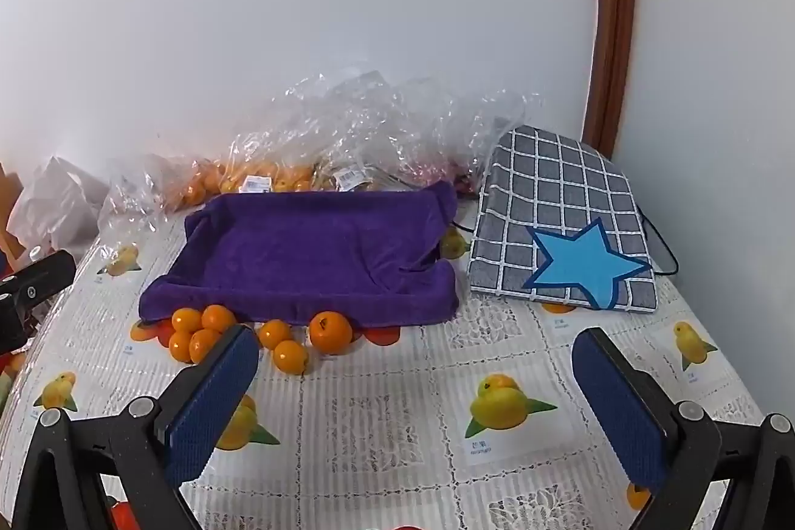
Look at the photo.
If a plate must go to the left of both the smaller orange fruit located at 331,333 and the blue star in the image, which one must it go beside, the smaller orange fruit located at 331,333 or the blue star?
the smaller orange fruit
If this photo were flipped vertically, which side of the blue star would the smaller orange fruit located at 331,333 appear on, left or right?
left
